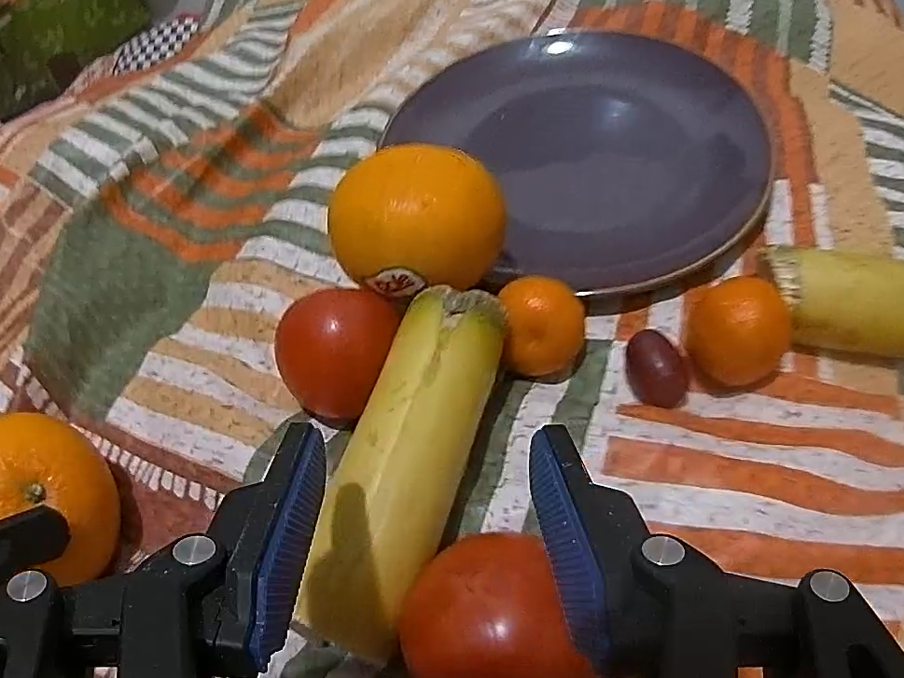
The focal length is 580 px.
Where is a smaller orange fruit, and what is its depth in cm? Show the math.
Position in the image: (545, 312)
Edges: (539, 276), (546, 376)
Size in pixels = sqrt((546 - 539)^2 + (376 - 276)^2) = 100 px
Physical size: about 3.4 cm
Depth = focal length * physical size / size in pixels = 580 * 3.4 / 100 = 19.7 cm
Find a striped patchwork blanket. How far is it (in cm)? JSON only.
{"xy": [120, 254], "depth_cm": 27.2}
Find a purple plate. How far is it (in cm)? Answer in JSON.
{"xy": [628, 157], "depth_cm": 25.6}
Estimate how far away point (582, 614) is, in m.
0.07
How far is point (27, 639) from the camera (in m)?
0.05
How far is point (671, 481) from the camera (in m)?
0.15
